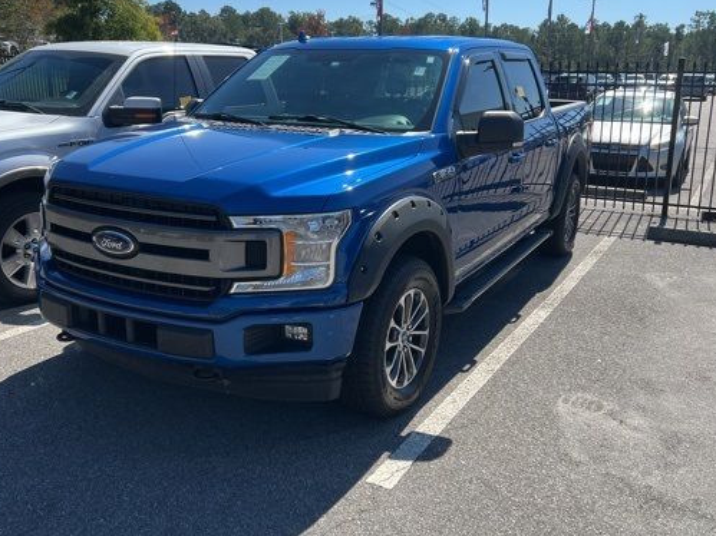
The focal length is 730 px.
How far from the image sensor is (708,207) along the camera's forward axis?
9404mm

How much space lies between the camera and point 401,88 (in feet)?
14.3

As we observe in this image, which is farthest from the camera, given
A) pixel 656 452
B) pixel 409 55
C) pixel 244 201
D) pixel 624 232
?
pixel 624 232

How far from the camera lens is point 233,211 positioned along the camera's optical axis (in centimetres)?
308

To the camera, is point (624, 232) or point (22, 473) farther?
point (624, 232)

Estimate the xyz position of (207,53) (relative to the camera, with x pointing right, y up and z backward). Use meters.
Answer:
(-1.43, 2.03, -6.78)

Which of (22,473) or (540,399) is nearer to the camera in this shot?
(22,473)

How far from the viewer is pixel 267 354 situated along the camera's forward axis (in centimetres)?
321

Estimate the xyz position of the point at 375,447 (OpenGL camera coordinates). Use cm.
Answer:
(8, -89, -363)

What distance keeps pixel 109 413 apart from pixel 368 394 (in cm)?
143

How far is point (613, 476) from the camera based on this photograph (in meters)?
3.46

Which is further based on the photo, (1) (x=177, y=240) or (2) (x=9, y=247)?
(2) (x=9, y=247)

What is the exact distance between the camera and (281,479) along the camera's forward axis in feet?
11.0

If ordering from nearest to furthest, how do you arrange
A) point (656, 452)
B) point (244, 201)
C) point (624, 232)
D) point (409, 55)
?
1. point (244, 201)
2. point (656, 452)
3. point (409, 55)
4. point (624, 232)

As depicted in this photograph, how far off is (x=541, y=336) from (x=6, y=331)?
12.3 ft

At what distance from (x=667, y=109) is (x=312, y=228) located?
10.9 meters

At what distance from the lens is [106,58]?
19.8 feet

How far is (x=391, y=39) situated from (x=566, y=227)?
3.19 metres

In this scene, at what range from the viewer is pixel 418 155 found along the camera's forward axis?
151 inches

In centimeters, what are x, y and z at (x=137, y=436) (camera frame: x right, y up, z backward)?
(-112, -85, -368)

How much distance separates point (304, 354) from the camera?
3224 mm

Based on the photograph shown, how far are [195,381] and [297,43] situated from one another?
2805 mm

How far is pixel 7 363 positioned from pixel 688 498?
3.86m
